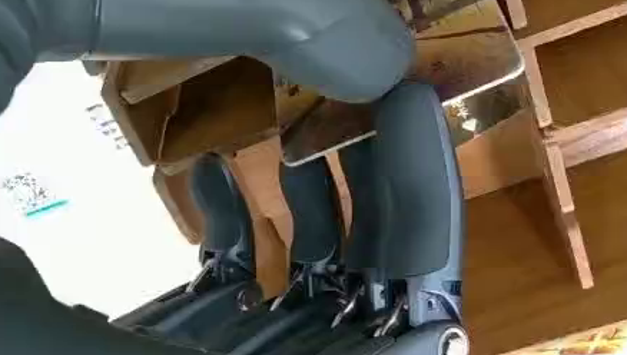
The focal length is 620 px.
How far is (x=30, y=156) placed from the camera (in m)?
0.26

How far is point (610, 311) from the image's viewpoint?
6.87 inches

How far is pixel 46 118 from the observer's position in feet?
0.81

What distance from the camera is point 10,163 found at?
265 mm

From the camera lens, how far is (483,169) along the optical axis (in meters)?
0.23

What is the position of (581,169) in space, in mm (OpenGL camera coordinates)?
(98, 3, -217)

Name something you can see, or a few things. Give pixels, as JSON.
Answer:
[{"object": "shiny golden card", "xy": [448, 66]}]

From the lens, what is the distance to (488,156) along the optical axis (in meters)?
0.22

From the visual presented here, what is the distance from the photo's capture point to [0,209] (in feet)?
0.94

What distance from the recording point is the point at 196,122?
0.603 feet
